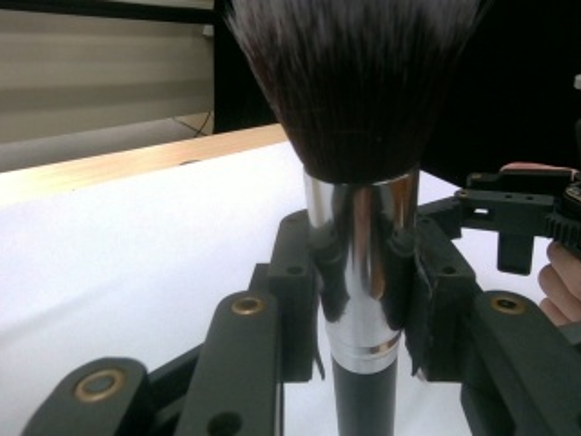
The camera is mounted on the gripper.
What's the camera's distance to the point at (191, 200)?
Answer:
39.8 cm
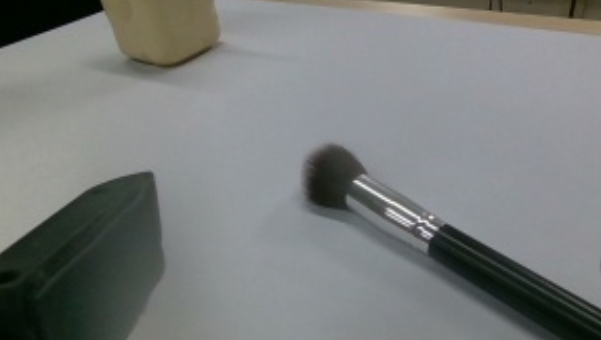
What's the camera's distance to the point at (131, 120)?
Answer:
35.8 cm
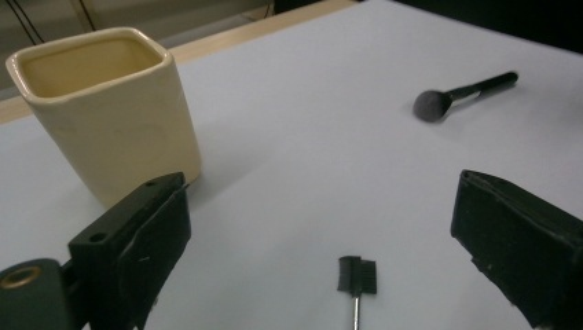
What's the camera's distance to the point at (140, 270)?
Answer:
6.5 cm
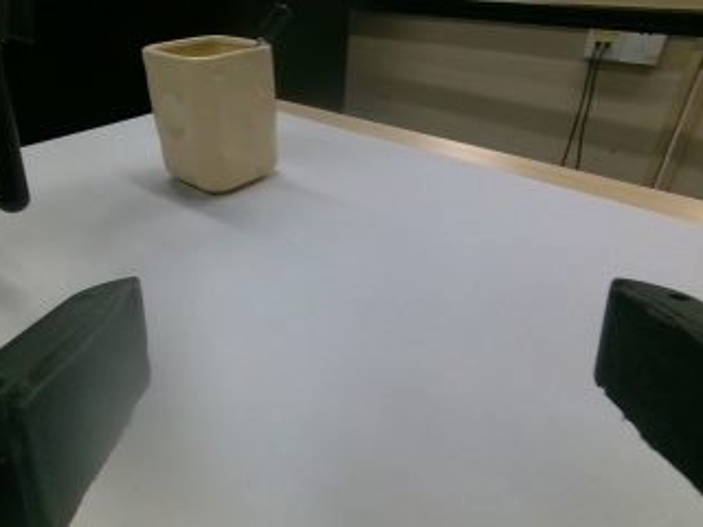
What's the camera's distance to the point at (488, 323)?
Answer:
26.1 cm
